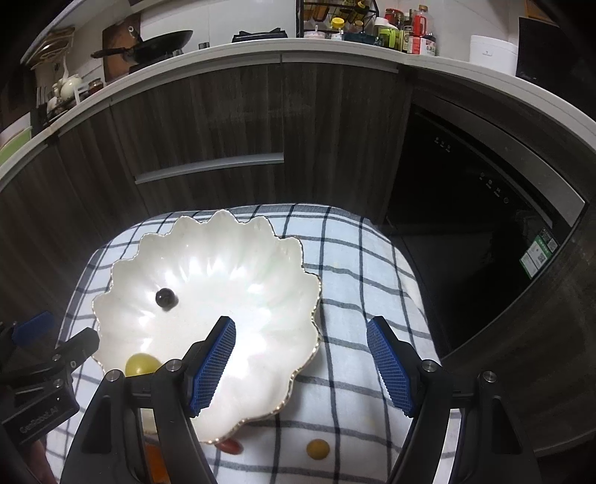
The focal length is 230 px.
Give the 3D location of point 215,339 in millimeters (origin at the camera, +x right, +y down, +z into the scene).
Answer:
(-37, 36, 90)

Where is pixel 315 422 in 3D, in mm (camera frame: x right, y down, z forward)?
(14, 166, 186)

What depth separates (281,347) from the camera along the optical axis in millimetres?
228

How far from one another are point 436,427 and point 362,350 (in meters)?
0.201

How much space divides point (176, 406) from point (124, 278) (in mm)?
281

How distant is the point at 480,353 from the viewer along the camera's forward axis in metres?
0.359

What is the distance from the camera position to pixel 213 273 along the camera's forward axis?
0.304 meters

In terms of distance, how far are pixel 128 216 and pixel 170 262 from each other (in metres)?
0.770

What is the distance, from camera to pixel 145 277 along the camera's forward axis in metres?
0.269

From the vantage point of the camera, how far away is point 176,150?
0.626 m

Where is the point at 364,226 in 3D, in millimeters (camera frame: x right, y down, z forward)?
(105, -50, 372)

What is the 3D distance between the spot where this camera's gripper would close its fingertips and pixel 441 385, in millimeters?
85

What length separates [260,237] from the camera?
0.290 metres

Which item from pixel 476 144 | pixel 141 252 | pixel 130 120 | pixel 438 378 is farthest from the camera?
pixel 130 120

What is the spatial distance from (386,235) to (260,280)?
72.8cm

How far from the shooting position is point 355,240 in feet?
1.136

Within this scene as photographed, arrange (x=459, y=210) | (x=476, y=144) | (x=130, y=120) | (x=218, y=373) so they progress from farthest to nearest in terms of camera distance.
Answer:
(x=130, y=120)
(x=459, y=210)
(x=476, y=144)
(x=218, y=373)

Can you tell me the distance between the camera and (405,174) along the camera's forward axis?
0.677 metres

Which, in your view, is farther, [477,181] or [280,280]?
[477,181]

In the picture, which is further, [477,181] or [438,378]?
[477,181]

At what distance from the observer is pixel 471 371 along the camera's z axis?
37.9 cm

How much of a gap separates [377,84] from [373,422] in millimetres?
790

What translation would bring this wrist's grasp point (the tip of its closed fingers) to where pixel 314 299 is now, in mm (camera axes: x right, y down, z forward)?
(11, 4, 88)

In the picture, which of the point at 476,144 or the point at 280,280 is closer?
the point at 280,280

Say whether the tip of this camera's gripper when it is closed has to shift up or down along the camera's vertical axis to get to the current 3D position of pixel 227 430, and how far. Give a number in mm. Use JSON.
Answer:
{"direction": "down", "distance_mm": 100}

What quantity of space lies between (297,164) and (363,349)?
656 mm

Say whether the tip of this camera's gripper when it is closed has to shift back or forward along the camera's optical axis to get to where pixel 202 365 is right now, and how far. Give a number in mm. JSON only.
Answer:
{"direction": "back", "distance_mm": 56}
